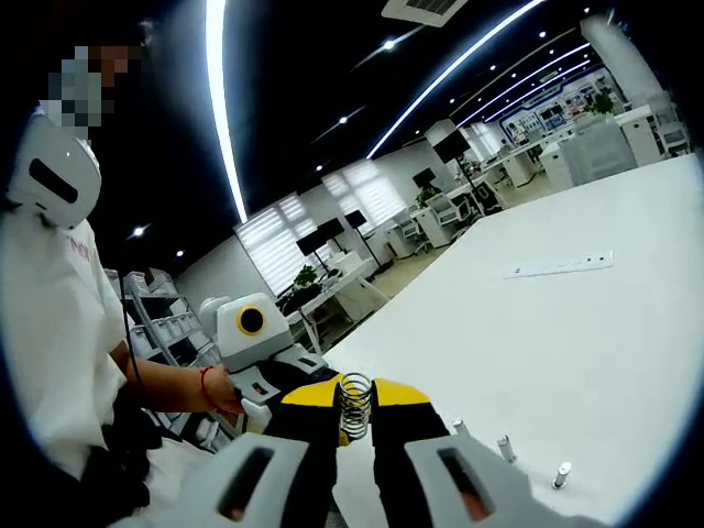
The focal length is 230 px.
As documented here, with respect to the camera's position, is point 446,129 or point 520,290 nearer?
point 520,290

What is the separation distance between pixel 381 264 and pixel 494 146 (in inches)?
208.73

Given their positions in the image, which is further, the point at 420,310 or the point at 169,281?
the point at 169,281

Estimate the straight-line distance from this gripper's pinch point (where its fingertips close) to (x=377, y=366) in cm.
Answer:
42.4

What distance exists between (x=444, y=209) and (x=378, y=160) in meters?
2.899

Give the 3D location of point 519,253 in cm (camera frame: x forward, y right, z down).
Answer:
(53.3, 45.8, -5.3)

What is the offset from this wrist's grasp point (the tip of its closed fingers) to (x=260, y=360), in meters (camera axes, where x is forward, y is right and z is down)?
(0.073, -0.097, 0.023)

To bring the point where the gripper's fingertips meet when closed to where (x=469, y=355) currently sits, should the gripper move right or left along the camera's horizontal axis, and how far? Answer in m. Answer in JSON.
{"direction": "right", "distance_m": 0.196}

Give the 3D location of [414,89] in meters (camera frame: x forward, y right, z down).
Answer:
(3.304, 1.100, -3.487)

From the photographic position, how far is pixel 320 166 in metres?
4.664

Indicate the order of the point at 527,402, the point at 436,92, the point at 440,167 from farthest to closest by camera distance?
the point at 440,167 > the point at 436,92 > the point at 527,402

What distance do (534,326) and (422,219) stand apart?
151.32 inches

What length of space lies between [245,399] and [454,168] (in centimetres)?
591.1

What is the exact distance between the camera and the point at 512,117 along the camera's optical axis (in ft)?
15.619

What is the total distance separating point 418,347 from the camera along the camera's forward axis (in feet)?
1.610

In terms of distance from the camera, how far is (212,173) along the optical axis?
267.7 centimetres

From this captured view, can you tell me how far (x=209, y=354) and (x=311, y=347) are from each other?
153.6 cm

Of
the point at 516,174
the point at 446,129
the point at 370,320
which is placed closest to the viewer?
the point at 370,320

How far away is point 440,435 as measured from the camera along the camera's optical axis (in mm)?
57

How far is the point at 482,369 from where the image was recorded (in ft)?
1.015

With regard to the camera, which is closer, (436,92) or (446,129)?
(436,92)

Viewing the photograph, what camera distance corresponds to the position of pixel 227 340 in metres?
0.180

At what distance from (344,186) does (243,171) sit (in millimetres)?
2560

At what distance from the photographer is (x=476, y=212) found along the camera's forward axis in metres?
3.498

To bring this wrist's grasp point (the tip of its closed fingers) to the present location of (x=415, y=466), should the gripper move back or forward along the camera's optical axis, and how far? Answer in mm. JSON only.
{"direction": "back", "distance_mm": 83}

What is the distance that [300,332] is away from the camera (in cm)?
233.2

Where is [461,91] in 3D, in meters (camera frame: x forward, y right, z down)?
(3.739, 2.436, -4.193)
